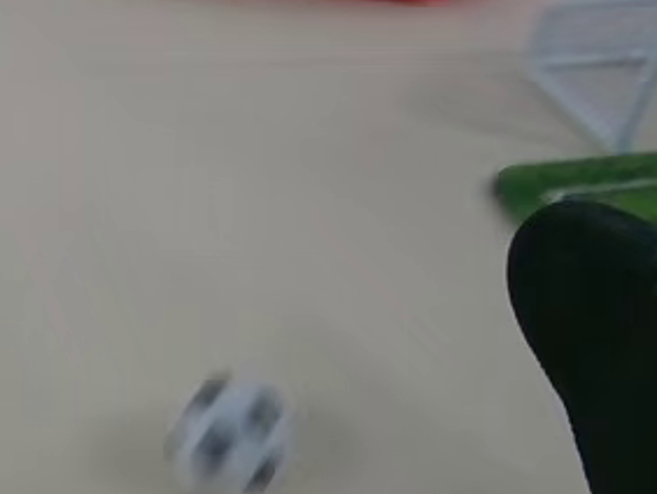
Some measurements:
### What is the distance between the camera and point (x=262, y=448) in inches? Number only.
7.0

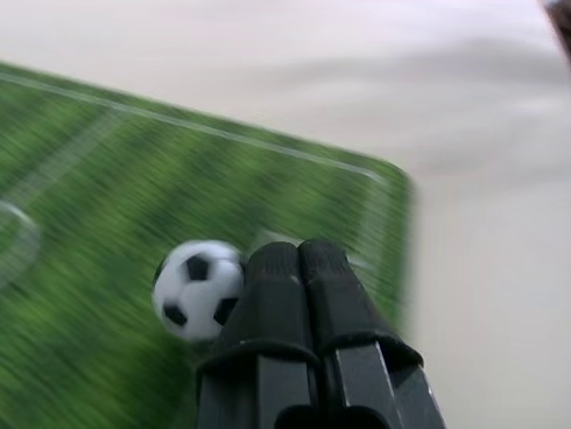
### What is the distance between the camera and point (x=289, y=157) in inches? Number only.
6.9

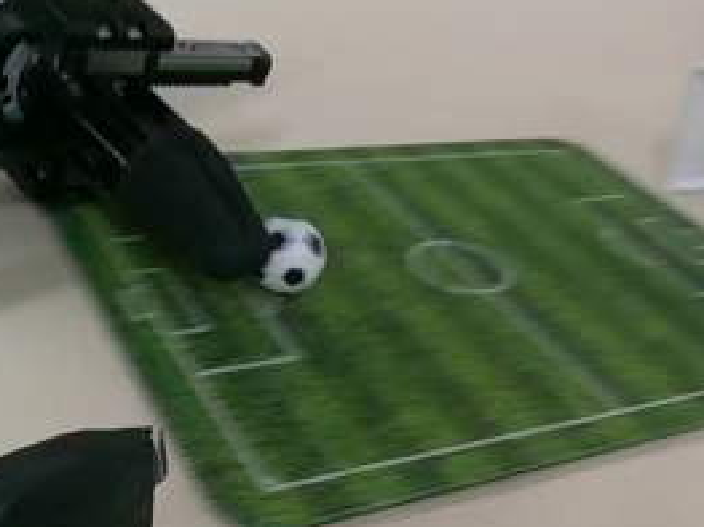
### What is the distance between the camera and point (x=62, y=346) in inches? Number only.
11.6

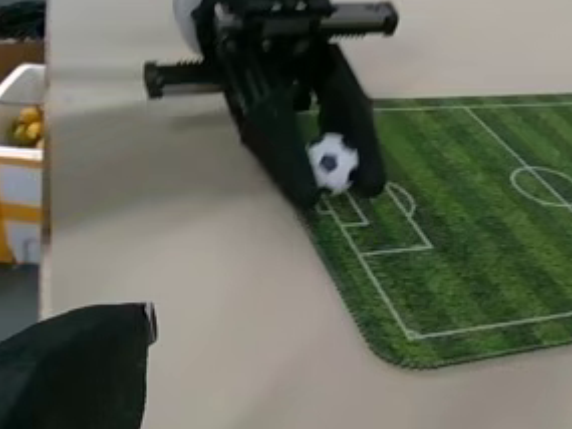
### What is the distance between the camera and point (x=239, y=239) in inches? Number only.
11.9

